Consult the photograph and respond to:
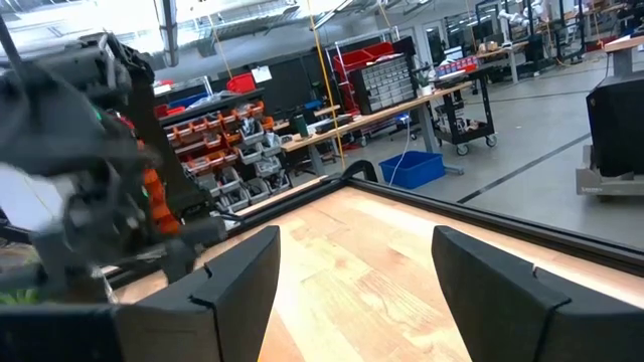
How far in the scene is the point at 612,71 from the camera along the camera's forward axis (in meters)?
2.002

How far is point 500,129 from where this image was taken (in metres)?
3.742

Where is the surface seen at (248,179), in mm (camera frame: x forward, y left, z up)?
(2406, 556, 24)

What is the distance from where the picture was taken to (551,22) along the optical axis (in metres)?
4.725

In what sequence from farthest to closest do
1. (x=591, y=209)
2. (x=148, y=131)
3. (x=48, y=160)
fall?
(x=591, y=209), (x=148, y=131), (x=48, y=160)

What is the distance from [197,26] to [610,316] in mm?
5215

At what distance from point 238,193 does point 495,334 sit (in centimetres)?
236.7

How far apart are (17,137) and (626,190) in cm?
223.9

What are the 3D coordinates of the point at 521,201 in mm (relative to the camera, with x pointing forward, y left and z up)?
(2089, -1277, -121)

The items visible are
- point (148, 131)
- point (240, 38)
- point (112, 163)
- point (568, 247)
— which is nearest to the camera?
point (112, 163)

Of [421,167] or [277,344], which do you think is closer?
[277,344]

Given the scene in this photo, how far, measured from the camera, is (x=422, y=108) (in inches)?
120.52

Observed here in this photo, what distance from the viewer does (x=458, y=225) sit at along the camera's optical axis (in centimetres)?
48.7

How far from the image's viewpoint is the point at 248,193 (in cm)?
237.0

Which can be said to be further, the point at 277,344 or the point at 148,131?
the point at 148,131

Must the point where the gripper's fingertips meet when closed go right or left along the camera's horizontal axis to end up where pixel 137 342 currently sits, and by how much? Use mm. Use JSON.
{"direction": "left", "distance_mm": 33}

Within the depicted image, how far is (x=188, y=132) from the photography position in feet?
6.997

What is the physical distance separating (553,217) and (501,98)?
4.143 meters

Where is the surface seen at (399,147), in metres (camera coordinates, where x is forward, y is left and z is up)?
(3.816, -0.894, 0.415)

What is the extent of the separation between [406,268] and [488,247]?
0.359m

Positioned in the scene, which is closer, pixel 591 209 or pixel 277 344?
pixel 277 344

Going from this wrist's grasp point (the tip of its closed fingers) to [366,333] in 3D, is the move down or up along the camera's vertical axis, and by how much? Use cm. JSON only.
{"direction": "down", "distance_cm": 13.9}

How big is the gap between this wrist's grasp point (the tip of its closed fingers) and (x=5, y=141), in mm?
233

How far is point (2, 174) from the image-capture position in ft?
13.046

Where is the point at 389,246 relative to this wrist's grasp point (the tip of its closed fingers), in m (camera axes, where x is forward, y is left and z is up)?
(0.380, -0.089, -0.078)

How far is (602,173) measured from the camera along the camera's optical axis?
1738mm

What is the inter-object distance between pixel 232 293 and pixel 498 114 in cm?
506.1
